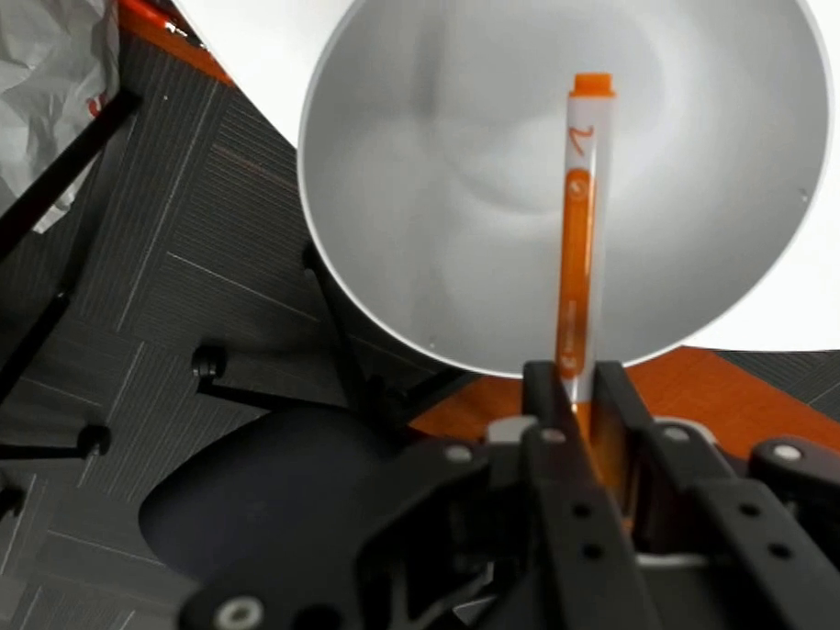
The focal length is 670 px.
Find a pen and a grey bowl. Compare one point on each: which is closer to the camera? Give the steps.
Pen: pixel (576, 267), depth: about 16.1 cm
Grey bowl: pixel (408, 211), depth: about 25.6 cm
Compare the depths: 16.1 < 25.6
Closer: pen
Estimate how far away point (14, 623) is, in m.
2.157
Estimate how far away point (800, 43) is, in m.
0.190
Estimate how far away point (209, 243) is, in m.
1.173
